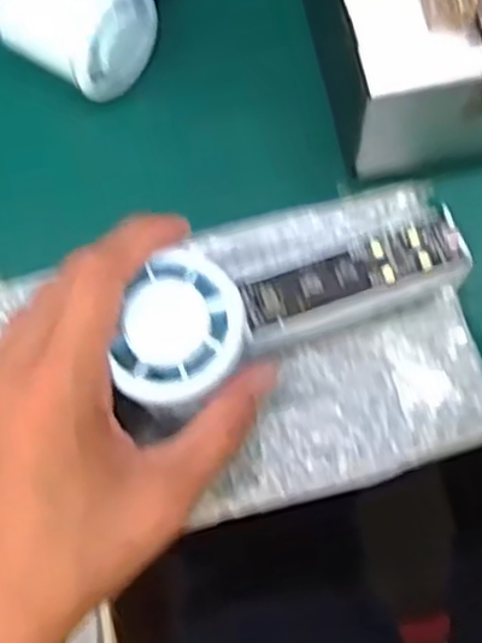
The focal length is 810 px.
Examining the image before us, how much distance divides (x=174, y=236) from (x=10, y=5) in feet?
0.49

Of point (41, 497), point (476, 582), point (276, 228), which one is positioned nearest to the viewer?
point (41, 497)

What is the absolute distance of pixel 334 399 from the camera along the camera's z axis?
13.45 inches

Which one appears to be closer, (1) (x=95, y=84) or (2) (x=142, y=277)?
(2) (x=142, y=277)

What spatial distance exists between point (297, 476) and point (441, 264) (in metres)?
0.10

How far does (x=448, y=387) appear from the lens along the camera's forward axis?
1.135 ft

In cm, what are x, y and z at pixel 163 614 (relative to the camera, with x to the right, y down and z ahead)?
(-5.5, 20.7, 60.5)

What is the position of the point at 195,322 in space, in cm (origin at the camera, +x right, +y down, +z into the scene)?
(-1.7, 0.0, 30.2)

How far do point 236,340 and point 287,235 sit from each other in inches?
3.34

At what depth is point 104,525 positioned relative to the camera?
29.0 cm

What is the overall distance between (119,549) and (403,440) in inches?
4.84

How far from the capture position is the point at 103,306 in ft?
0.95

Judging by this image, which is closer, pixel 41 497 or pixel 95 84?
pixel 41 497

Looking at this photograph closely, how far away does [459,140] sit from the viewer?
350 mm

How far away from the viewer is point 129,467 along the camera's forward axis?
293mm

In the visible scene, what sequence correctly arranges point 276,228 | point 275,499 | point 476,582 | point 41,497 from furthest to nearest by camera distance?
point 476,582, point 276,228, point 275,499, point 41,497

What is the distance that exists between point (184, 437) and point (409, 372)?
10.5 cm

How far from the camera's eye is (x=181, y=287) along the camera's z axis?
0.30 metres

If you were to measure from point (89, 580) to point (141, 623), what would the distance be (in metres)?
0.35

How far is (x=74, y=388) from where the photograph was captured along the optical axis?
0.28 m

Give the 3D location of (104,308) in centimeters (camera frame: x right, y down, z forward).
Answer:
(-4.9, -0.5, 29.1)

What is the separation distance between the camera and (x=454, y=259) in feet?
1.07

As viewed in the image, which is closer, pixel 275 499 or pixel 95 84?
pixel 275 499
